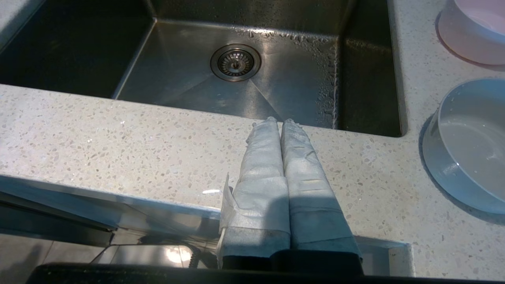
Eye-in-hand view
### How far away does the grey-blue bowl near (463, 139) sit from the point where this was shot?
9.4 in

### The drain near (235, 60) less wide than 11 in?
Yes

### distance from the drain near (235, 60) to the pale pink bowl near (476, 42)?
17.3 in

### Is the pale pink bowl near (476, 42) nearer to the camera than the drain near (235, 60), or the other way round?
The pale pink bowl

